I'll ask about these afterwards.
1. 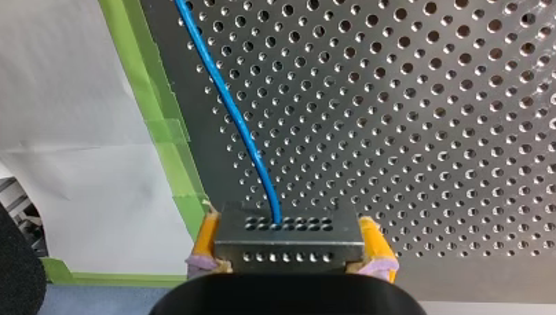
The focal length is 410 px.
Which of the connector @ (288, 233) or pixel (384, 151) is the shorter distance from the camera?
The connector @ (288, 233).
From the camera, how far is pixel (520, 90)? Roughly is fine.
Around 301 mm.
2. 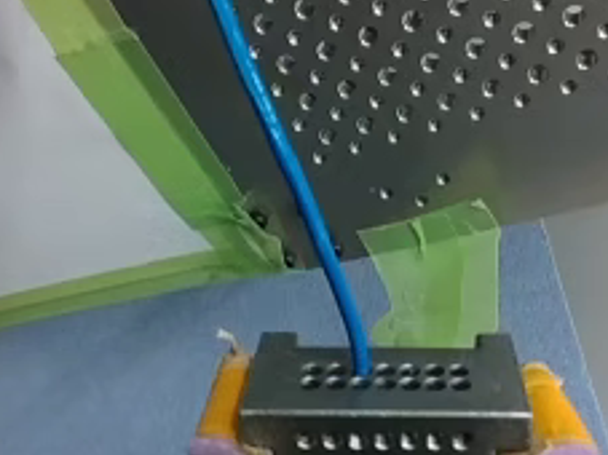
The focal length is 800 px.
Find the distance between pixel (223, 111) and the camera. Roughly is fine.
Around 384 mm.
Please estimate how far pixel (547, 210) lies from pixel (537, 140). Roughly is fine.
Around 42 mm.
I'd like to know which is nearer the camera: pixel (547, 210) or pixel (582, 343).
Pixel (547, 210).
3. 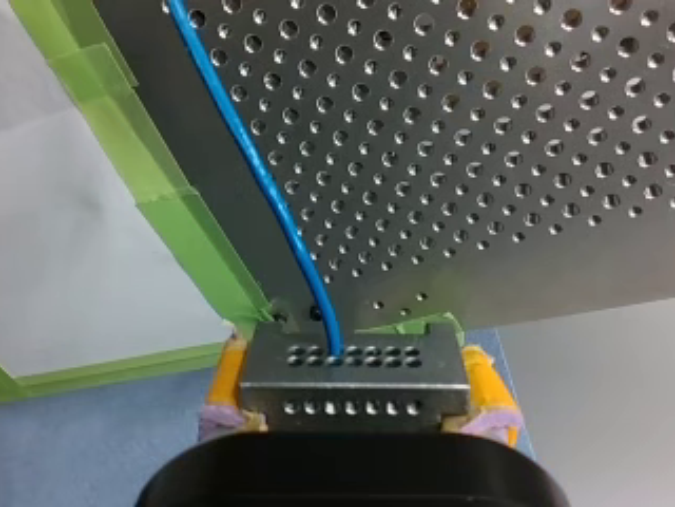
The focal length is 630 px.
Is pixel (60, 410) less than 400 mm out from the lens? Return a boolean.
False
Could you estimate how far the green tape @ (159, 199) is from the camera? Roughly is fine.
Around 386 mm.
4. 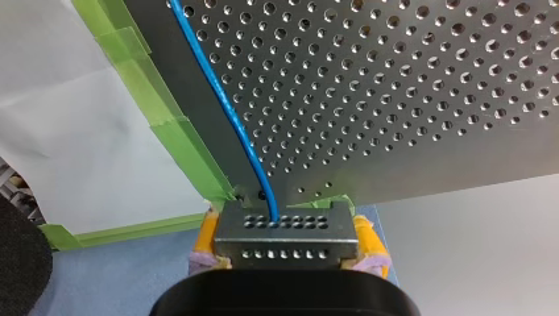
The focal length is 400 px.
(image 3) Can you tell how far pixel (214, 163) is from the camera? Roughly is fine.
Around 362 mm.
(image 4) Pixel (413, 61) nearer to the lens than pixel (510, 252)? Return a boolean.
True
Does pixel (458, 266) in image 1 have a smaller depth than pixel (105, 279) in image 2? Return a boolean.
True
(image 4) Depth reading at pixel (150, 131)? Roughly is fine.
Around 393 mm.
